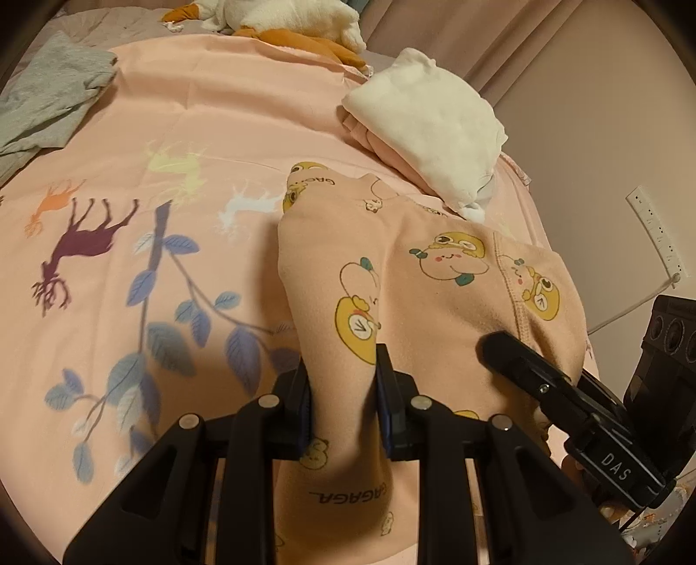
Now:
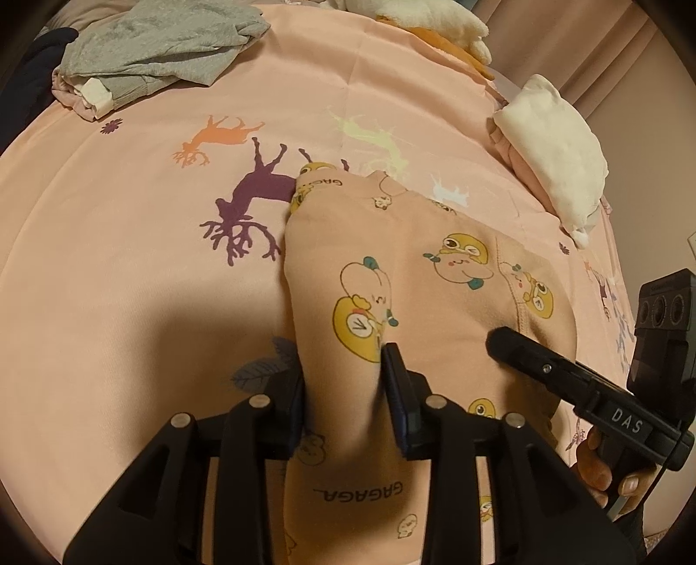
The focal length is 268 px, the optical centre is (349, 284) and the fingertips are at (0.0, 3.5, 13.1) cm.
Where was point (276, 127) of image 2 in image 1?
[93, 181]
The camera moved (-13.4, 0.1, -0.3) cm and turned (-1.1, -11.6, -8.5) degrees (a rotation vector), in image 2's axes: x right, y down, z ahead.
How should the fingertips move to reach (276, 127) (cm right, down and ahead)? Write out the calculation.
Match in image 1: (93, 181)
Lens distortion: too large to triangulate
Estimated depth: about 20.0 cm
Right of the camera: about -6.4 cm
Down from the camera: about -13.8 cm
Offset = (right, down, depth) - fingertips = (-6.4, -13.8, 20.0) - (0.0, 3.5, 13.1) = (-6.4, -17.3, 6.9) cm
If I closed now, would that point be between the fingertips? no
